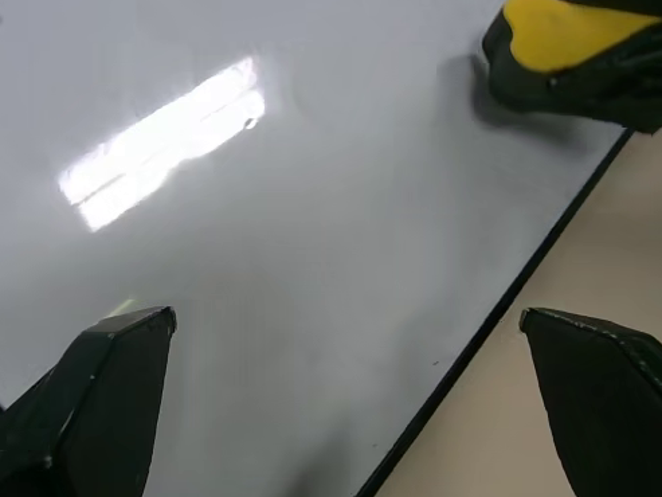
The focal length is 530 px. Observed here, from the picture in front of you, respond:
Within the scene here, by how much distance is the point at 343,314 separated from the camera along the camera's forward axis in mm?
146

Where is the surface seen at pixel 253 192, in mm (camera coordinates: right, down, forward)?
(-21, -15, 140)

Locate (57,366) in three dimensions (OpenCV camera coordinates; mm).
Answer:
(-37, 16, 69)

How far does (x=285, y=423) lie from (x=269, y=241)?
0.047 meters

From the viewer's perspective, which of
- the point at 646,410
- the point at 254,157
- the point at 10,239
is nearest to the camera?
the point at 646,410

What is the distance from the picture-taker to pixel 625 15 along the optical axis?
17.8 cm

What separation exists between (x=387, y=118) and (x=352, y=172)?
26 mm

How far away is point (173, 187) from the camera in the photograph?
12.9 cm

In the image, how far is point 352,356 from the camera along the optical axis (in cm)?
14.4

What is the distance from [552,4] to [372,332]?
0.393 ft

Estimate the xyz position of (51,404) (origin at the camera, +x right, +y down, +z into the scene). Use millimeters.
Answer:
(-34, 19, 61)

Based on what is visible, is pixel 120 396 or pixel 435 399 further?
pixel 435 399

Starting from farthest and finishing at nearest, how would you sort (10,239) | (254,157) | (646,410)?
(254,157)
(10,239)
(646,410)

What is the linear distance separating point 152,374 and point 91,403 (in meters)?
0.024

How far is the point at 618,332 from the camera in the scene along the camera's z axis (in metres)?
0.079

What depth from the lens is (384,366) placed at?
148 millimetres

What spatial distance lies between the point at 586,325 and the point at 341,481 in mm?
77

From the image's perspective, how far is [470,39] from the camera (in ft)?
0.656

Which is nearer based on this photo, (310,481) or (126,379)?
(126,379)

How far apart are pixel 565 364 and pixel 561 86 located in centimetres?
10.9

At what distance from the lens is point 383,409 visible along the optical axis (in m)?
0.144

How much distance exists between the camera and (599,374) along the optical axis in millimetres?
80
